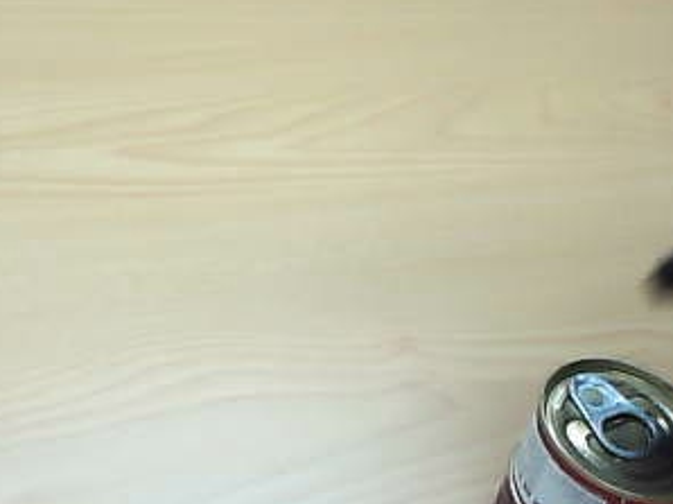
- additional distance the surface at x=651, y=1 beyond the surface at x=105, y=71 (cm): 22.5
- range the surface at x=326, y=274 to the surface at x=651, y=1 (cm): 44.4
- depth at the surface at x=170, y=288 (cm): 43.8
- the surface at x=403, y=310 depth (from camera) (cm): 46.0
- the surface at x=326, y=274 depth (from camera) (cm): 46.6
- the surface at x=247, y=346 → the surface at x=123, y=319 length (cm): 5.2
